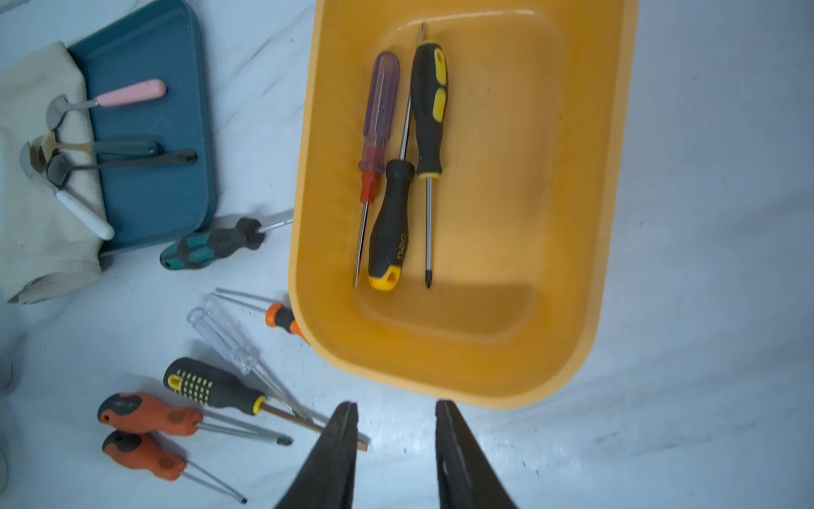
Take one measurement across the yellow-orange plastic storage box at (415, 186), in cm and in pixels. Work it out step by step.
True size ~ 16.4 cm
Opposite edges: (299, 173), (613, 209)
Apparent size = sqrt((613 - 299)**2 + (209 - 173)**2) = 316 px
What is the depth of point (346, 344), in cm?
17.7
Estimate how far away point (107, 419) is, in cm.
27.2
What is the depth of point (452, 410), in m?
0.087
